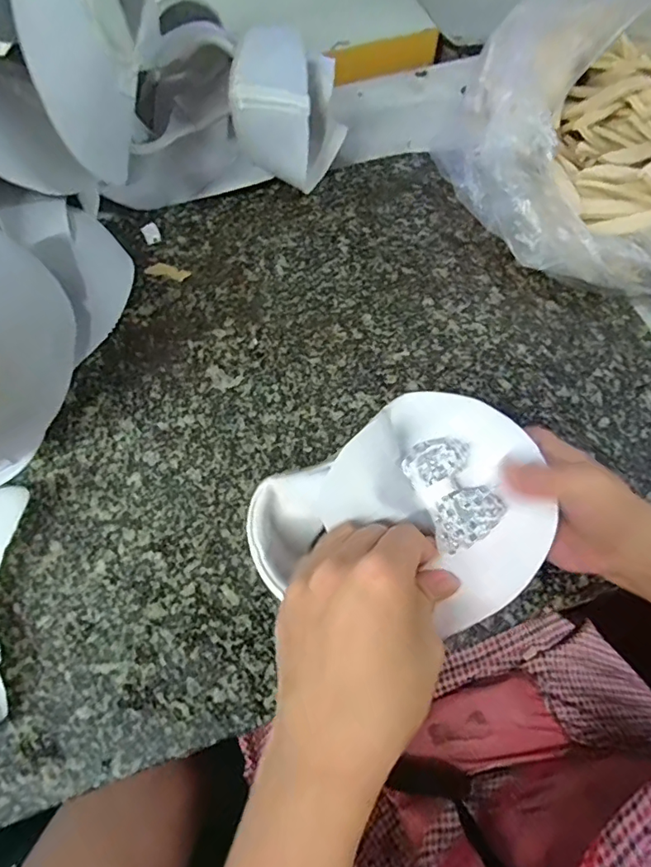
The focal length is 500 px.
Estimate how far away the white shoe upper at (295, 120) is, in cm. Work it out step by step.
Edges: (288, 28), (288, 184)
Actual span ~ 12.3 cm
Span in pixels = 184 - 28 = 156 px
Distance = focal length * actual span / span in pixels = 500 * 12.3 / 156 = 39.4 cm
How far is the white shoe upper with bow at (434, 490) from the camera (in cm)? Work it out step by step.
Edges: (247, 515), (558, 515)
Actual span ~ 16.1 cm
Span in pixels = 558 - 247 = 311 px
Distance = focal length * actual span / span in pixels = 500 * 16.1 / 311 = 25.9 cm
